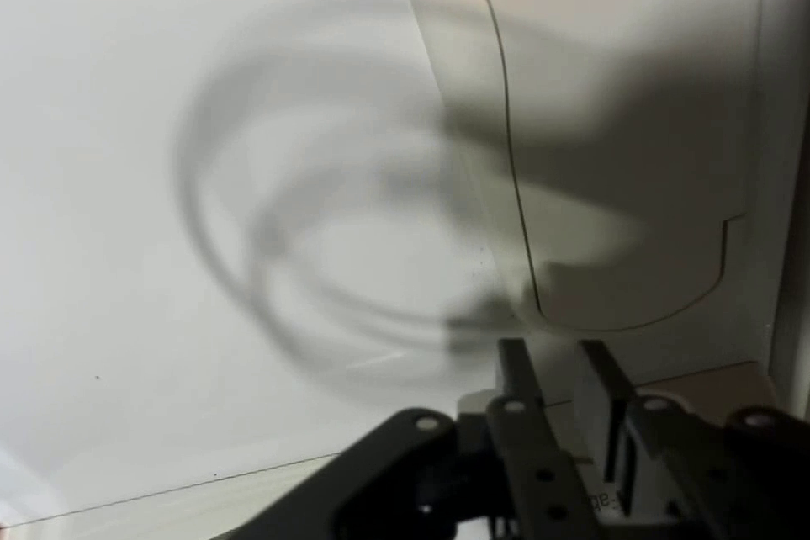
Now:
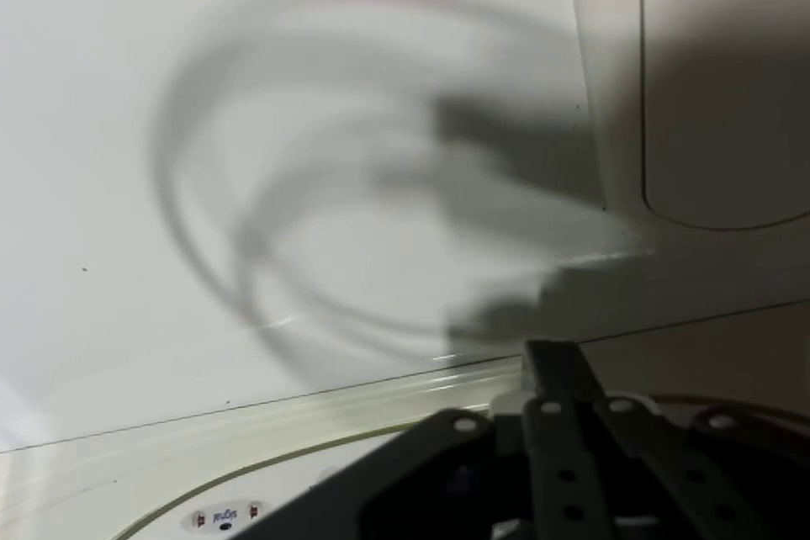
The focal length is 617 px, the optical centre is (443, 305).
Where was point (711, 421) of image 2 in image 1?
on the gripper
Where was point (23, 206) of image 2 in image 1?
[51, 332]
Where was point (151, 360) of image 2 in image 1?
[151, 443]
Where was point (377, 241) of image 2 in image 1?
[334, 346]
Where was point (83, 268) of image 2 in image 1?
[96, 375]
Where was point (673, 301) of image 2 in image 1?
[577, 380]
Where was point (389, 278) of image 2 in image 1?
[346, 373]
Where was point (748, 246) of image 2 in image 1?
[629, 338]
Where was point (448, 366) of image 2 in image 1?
hidden
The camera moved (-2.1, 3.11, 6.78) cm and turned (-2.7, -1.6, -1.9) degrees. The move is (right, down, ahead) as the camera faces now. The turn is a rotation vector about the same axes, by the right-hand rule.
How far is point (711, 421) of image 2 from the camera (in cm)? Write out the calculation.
Same point in image 1: it moves with the camera, so can't triangulate
Depth ≈ 12.0 cm
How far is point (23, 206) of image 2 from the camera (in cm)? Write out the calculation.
Same point in image 1: (51, 332)
Lens distortion: small
Corrected for the turn = (51, 332) rotated by (2.7, 1.6, 1.9) degrees = (75, 290)
Parallax in y = 290 - 206 = 84 px
Pixels from centre = 290 - 305 = -15 px
Depth = (focal length * move down - pixels from centre * move ahead) / parallax = (617 * 3.11 - (-15) * 6.78) / 84 = (1918.87 - (-101.7)) / 84 = 2020.57 / 84 = 24.1 cm
